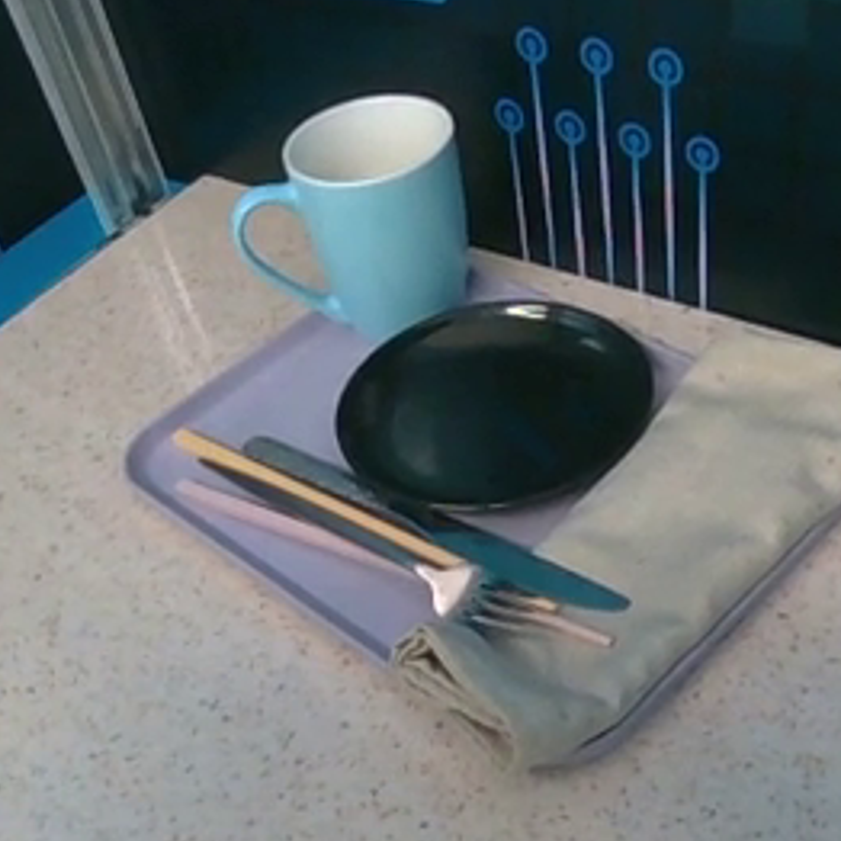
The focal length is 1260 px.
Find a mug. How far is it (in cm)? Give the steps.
Location: (377, 187)
Edges: (338, 106), (358, 330)
Apparent size = sqrt((358 - 338)^2 + (330 - 106)^2) = 225 px
Actual size: about 11.0 cm
Distance from the camera = focal length * actual size / apparent size = 1260 * 11.0 / 225 = 61.6 cm
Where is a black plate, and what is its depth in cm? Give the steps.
Location: (489, 406)
Edges: (338, 406), (650, 406)
Apparent size = 650 - 338 = 312 px
Actual size: about 14.8 cm
Distance from the camera = focal length * actual size / apparent size = 1260 * 14.8 / 312 = 59.8 cm
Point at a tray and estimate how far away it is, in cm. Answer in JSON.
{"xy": [284, 390], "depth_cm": 65.0}
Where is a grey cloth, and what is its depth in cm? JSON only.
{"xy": [775, 428], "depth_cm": 53.5}
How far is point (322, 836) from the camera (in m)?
0.473
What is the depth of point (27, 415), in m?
0.680
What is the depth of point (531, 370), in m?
0.611
